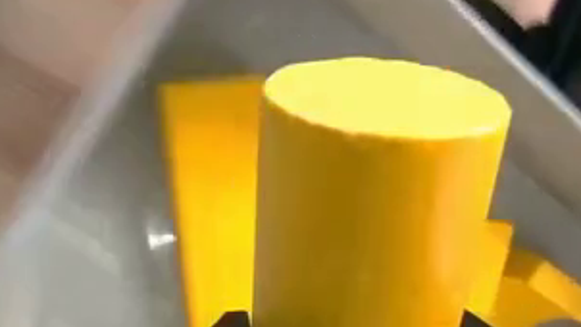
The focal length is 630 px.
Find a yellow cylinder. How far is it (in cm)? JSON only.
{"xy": [383, 129], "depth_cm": 6.8}
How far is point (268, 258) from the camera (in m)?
0.084
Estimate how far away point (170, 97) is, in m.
0.165
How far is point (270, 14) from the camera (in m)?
0.181
